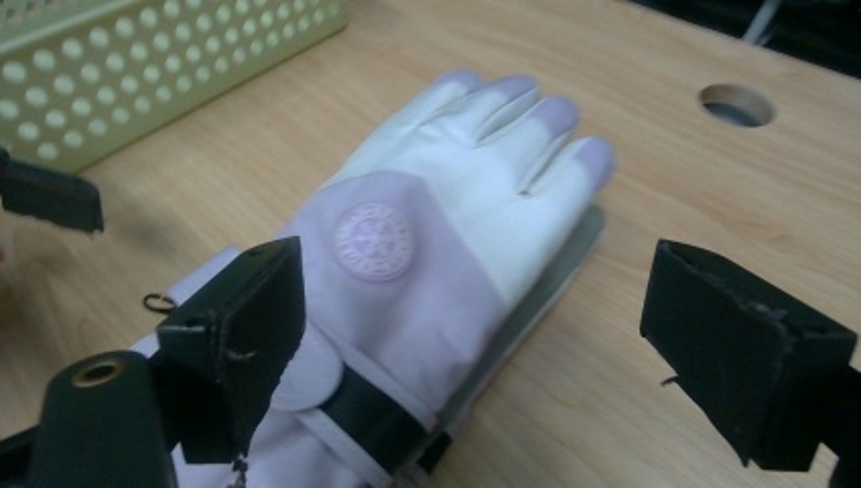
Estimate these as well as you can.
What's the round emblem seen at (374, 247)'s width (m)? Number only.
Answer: 0.030
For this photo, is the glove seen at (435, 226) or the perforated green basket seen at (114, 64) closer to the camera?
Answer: glove
